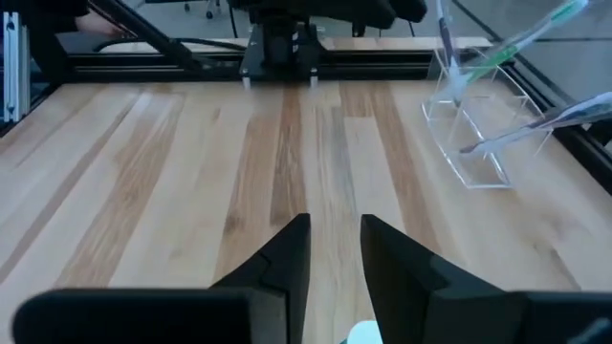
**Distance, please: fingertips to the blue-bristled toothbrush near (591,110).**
0.265 metres

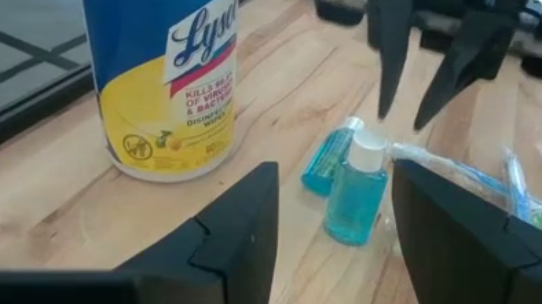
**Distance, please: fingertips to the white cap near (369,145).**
0.178 metres

